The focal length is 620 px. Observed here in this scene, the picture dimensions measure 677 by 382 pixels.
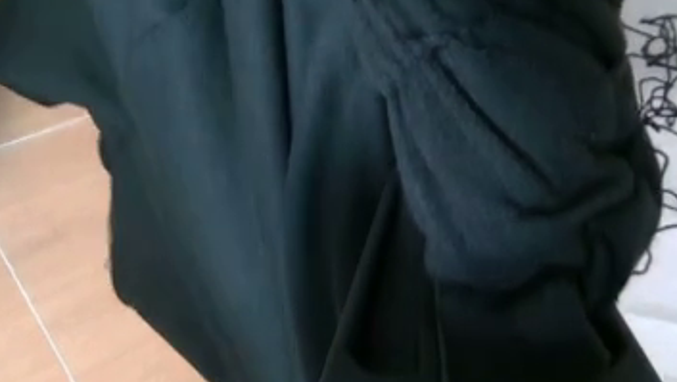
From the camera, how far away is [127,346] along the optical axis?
107.8 cm

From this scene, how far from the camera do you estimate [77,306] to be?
40.94 inches

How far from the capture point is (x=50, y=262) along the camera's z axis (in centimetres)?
101.9

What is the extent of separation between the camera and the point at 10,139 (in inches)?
38.63

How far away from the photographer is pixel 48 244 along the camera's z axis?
3.333ft

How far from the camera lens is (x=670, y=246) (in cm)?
90.6

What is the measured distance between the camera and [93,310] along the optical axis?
1.051 m

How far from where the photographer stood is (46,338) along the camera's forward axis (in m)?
1.022
